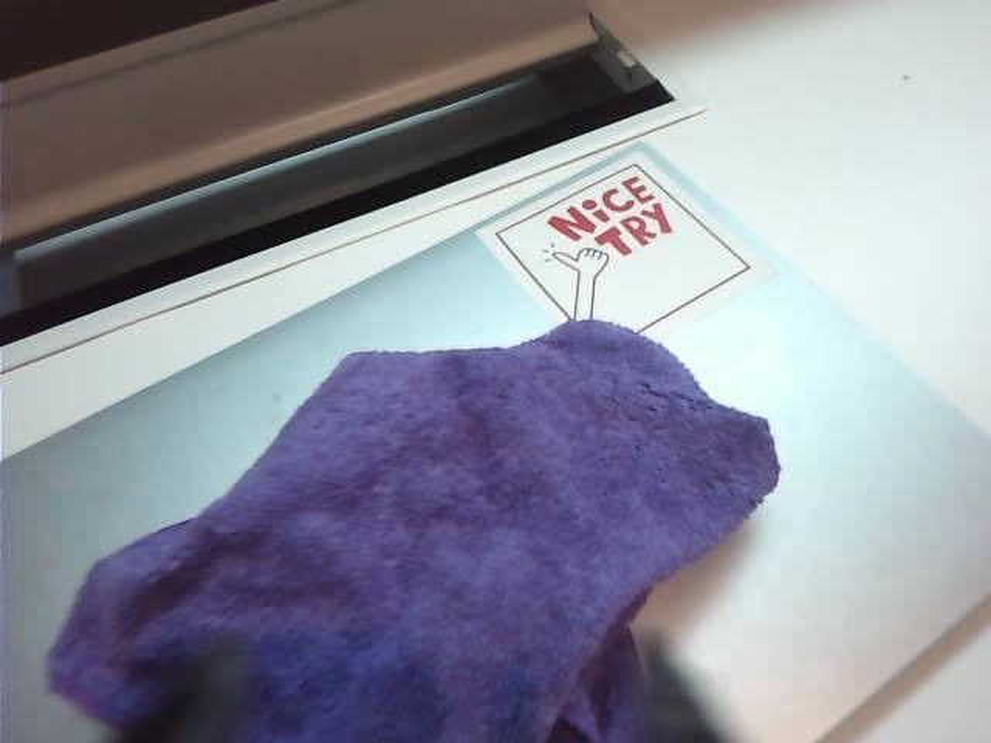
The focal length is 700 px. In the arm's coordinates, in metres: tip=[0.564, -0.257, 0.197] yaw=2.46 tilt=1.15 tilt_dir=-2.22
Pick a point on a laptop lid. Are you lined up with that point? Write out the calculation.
Laptop lid: pixel (867, 511)
Going straight down, the gripper lands: below the picture
Error right in the picture: about 0.122 m
Error up in the picture: about 0.081 m
Picture right, in the arm's axes = (cos(yaw), sin(yaw)) = (cos(2.46), sin(2.46)) = (-0.777, 0.630)
Picture up, in the arm's axes = (-sin(yaw), cos(yaw)) = (-0.630, -0.777)
Move = error right * picture right + error up * picture up = 0.122 * (-0.777, 0.630) + 0.081 * (-0.630, -0.777) = (-0.146, 0.014) m
Target = tip + move = (0.564, -0.257) + (-0.146, 0.014) = (0.418, -0.243) m
Distance to move = sqrt((-0.146)^2 + 0.014^2) = 0.147 m
Lined up (within 0.02 m)? 0.147 >= 0.02, so no
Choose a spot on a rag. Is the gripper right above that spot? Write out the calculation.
Rag: pixel (434, 525)
Going straight down, the gripper lands: below the picture
Error right in the picture: about -0.017 m
Error up in the picture: about 0.056 m
Picture right, in the arm's axes = (cos(yaw), sin(yaw)) = (cos(2.46), sin(2.46)) = (-0.777, 0.630)
Picture up, in the arm's axes = (-sin(yaw), cos(yaw)) = (-0.630, -0.777)
Move = error right * picture right + error up * picture up = -0.017 * (-0.777, 0.630) + 0.056 * (-0.630, -0.777) = (-0.022, -0.054) m
Target = tip + move = (0.564, -0.257) + (-0.022, -0.054) = (0.542, -0.311) m
Distance to move = sqrt((-0.022)^2 + (-0.054)^2) = 0.058 m
Lined up (within 0.02 m)? 0.058 >= 0.02, so no
